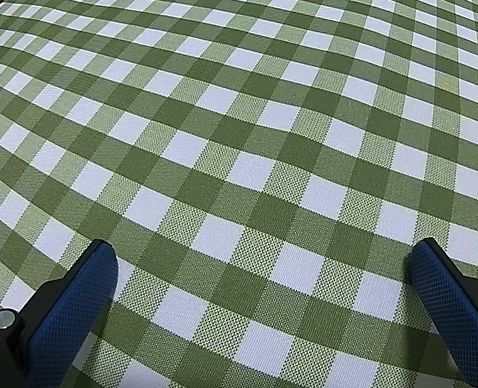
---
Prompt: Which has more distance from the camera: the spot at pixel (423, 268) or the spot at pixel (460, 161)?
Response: The spot at pixel (460, 161).

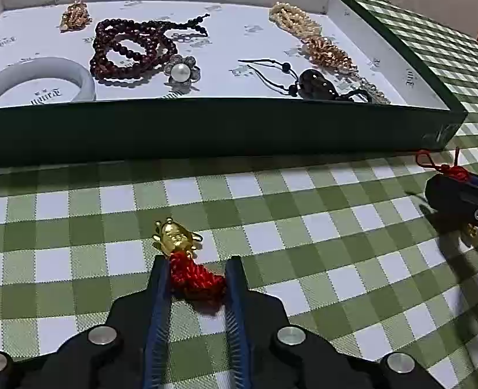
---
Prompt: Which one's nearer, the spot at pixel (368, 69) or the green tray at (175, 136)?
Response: The green tray at (175, 136).

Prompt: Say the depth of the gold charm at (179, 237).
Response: 5.3 inches.

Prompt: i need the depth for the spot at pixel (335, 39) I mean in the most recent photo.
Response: 11.7 inches.

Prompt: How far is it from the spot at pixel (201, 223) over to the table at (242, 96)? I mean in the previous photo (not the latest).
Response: 2.4 inches.

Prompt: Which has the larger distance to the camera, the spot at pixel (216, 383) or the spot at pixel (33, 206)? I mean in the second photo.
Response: The spot at pixel (33, 206).

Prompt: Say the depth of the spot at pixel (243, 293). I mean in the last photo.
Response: 4.0 inches.

